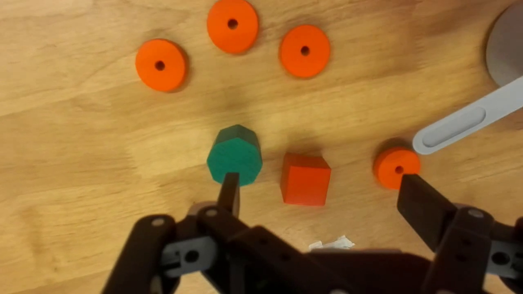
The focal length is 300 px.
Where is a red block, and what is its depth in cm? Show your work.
Position in the image: (307, 185)
Edge pixels: (303, 205), (308, 154)
Apparent size = √((308 - 303)² + (205 - 154)²) = 51 px
Actual size ≈ 4.1 cm
Depth = focal length × actual size / apparent size = 300 × 4.1 / 51 = 24.1 cm
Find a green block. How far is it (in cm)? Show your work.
Position in the image: (234, 157)
Edge pixels: (212, 146), (261, 167)
Apparent size = √((261 - 212)² + (167 - 146)²) = 53 px
Actual size ≈ 3.7 cm
Depth = focal length × actual size / apparent size = 300 × 3.7 / 53 = 20.9 cm
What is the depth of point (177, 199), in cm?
25.6
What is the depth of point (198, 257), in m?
0.12
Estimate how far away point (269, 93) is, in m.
0.23
